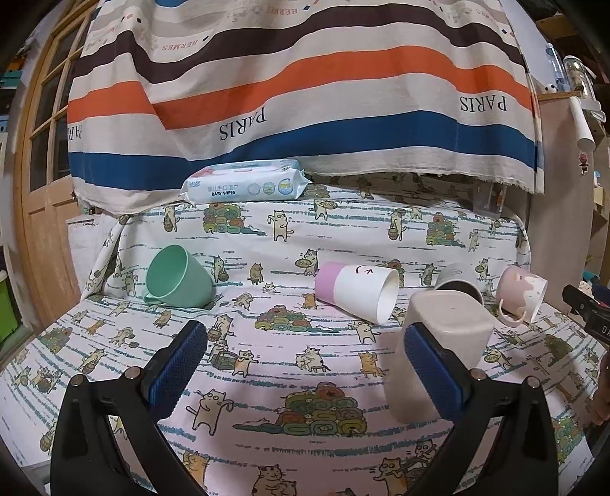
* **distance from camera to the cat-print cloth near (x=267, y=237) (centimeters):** 37.9
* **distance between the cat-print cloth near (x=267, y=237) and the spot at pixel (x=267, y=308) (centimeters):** 11.6
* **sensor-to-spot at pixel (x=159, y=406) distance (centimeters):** 5.7
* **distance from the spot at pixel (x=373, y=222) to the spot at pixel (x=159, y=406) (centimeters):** 37.6
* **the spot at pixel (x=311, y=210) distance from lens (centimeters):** 37.0
